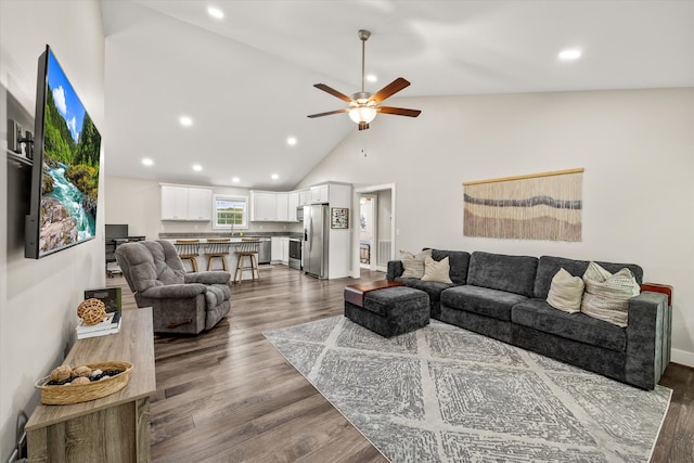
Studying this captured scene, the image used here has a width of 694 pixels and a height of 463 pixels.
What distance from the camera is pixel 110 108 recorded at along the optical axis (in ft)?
16.8

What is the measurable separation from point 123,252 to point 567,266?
4975 millimetres

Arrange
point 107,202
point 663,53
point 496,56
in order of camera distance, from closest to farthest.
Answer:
point 663,53 → point 496,56 → point 107,202

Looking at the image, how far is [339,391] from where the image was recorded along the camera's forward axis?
7.66 ft

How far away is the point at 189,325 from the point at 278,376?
1.45 meters

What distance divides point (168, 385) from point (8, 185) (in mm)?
1942

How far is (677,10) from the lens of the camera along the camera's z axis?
187cm

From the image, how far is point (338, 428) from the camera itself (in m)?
1.92

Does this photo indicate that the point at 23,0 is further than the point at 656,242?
No

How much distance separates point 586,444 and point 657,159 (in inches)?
114

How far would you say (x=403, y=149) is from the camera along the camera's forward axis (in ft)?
18.7

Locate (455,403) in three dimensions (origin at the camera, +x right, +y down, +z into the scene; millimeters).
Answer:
(809, 1280, 2182)

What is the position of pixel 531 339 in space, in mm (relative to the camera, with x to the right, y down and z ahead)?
(1903, 1116, 3023)

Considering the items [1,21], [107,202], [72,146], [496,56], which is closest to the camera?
[1,21]

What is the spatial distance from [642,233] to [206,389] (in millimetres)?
4463

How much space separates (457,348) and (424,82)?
349 cm

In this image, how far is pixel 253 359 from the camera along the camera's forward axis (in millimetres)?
2865

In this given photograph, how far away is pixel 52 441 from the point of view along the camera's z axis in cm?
111

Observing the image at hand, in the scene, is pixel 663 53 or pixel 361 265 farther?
pixel 361 265

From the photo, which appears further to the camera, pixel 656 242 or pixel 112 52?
pixel 112 52

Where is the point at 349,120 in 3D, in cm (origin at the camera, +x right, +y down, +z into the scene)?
(6, -253, 673)

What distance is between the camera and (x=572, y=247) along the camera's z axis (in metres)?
3.58

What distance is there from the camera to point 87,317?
6.14 ft
